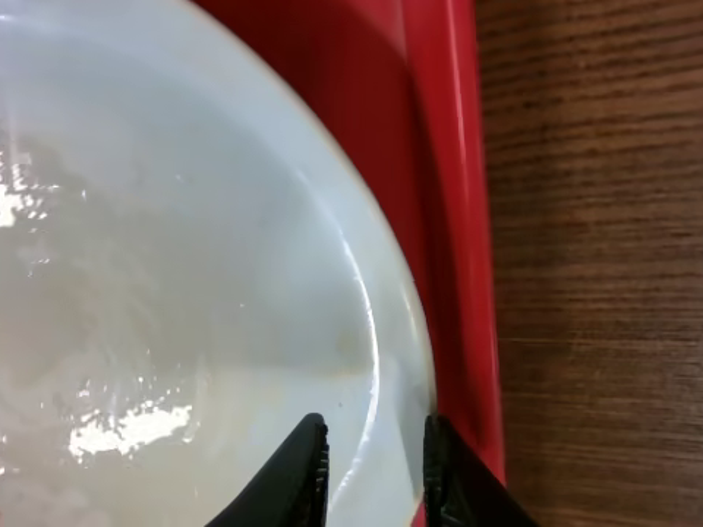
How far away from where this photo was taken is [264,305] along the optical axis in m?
0.13

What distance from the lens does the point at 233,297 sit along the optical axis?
0.13 m

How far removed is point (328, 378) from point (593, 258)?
0.07m

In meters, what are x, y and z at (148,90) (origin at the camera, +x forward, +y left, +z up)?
(0.111, 0.046, 0.040)

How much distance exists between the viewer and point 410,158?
0.10 metres

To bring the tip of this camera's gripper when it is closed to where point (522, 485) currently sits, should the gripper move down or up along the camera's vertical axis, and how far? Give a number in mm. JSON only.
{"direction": "down", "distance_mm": 21}

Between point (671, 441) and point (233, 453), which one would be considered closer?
point (671, 441)

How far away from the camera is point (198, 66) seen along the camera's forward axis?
10.5 centimetres

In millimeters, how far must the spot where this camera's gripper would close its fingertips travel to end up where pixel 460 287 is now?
37

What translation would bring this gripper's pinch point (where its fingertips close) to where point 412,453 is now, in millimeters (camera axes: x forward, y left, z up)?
(20, -10, -12)

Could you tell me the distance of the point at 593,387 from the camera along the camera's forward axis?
10.3cm

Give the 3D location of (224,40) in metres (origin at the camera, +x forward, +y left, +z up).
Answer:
(0.101, 0.027, 0.047)

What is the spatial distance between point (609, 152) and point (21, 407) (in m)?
0.19

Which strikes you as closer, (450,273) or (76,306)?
(450,273)

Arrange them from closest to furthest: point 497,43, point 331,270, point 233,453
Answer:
point 497,43 < point 331,270 < point 233,453

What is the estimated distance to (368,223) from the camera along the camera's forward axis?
0.342ft

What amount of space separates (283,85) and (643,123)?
72 millimetres

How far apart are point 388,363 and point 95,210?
0.09 meters

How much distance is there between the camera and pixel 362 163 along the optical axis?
0.355ft

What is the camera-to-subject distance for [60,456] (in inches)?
6.34

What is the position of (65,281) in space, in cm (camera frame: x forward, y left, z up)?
(14.2, 8.4, -0.5)

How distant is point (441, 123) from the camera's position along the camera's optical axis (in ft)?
0.32

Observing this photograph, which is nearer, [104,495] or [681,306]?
[681,306]

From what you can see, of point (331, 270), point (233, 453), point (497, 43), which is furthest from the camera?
point (233, 453)

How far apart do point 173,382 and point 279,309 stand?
4.5 centimetres

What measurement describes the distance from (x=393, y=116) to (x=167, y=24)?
2.05 inches

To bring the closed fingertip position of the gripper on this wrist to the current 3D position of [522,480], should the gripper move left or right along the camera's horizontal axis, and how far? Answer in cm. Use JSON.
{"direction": "right", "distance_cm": 3.8}
